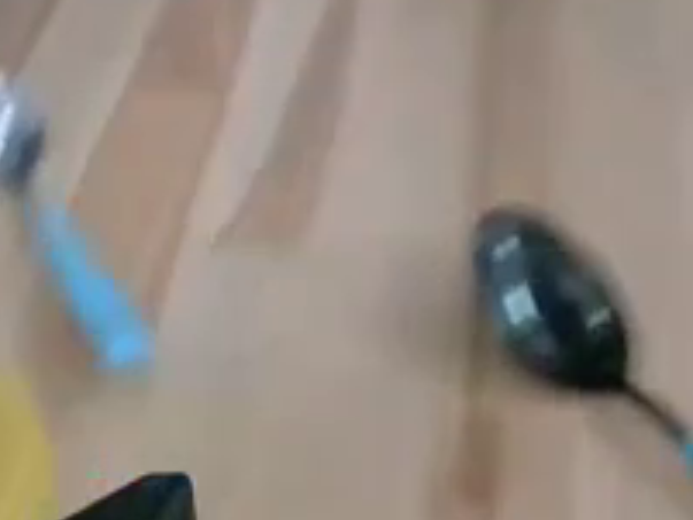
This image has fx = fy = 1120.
Query: Say the depth of pixel (667, 325). In centimeters, please. Leave out the unit.
Result: 34.8
Query: In terms of distance to the camera, which is greater: pixel (325, 380) or pixel (187, 18)?
Result: pixel (187, 18)
Query: From the camera's point of view, is pixel (467, 12) or pixel (584, 242) farther away?
Result: pixel (467, 12)
Query: What's the depth to pixel (667, 370) (centimeters)? Leave out the unit.
Result: 33.4
Query: Pixel (74, 421) — depth (centimeters)? Leave out the unit.
Result: 33.7
